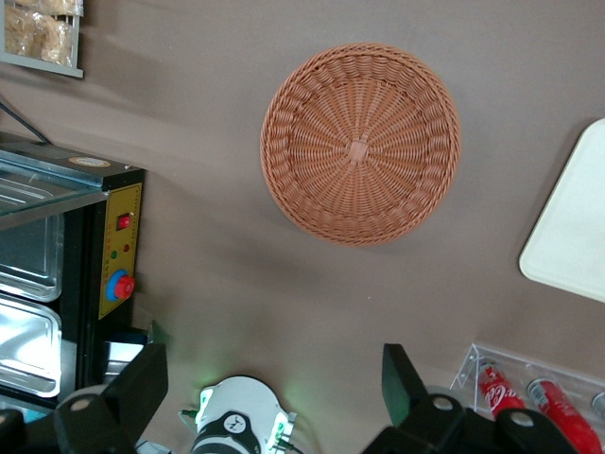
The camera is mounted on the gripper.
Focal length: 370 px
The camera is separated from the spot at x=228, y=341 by 73.2 cm.
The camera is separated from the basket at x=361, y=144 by 58.2 cm.
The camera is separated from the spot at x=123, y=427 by 11.3 cm.
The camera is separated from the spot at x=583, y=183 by 55.7 cm.
